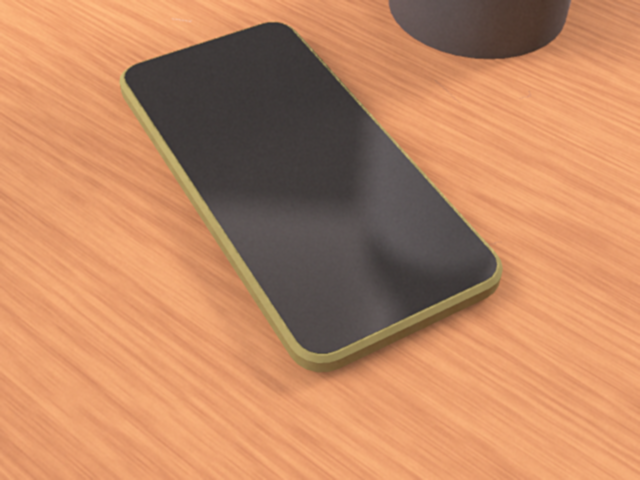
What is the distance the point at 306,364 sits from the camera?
0.259m

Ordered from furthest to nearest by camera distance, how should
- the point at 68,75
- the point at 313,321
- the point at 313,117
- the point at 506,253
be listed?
the point at 68,75
the point at 313,117
the point at 506,253
the point at 313,321

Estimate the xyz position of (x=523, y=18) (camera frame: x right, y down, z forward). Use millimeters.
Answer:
(79, -86, 347)

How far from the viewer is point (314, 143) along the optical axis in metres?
0.314

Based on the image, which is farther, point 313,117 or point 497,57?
point 497,57

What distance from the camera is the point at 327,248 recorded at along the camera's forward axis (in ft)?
0.929

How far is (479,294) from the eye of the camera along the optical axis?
27.5cm

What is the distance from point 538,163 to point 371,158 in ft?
0.202

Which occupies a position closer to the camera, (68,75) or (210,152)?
(210,152)

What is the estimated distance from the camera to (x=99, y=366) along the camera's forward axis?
0.263 m

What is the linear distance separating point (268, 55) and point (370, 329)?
133 mm

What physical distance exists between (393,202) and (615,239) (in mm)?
75

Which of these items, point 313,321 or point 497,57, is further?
point 497,57

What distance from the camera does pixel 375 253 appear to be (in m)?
0.282

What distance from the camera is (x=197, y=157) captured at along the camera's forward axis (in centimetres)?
30.9

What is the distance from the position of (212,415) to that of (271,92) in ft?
0.430

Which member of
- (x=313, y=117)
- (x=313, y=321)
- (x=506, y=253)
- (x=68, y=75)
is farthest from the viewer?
(x=68, y=75)

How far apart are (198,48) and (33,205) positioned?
0.091 meters

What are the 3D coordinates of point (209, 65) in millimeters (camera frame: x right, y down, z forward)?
(-42, -66, 342)

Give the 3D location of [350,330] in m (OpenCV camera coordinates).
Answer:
(0.009, 0.026, 0.263)

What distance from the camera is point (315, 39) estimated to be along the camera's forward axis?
367mm

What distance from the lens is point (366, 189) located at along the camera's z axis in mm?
300

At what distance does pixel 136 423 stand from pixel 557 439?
117 millimetres
